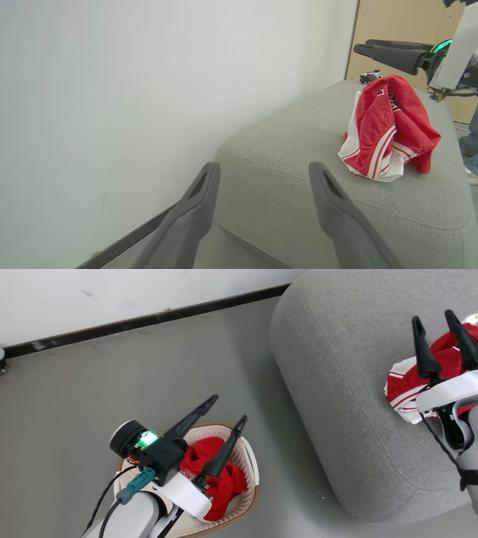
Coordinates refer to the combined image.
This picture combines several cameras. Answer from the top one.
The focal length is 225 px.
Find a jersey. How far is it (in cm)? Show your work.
Location: (389, 129)
Edges: (379, 180), (408, 83)
Size in pixels = sqrt((408 - 379)^2 + (180 - 83)^2) = 101 px
Physical size ≈ 18.3 cm
Depth = focal length * physical size / size in pixels = 225 * 18.3 / 101 = 40.8 cm
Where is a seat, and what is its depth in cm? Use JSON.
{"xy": [296, 161], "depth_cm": 49.1}
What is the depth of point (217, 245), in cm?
72.7
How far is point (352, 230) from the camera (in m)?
0.073
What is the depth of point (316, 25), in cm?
134.6
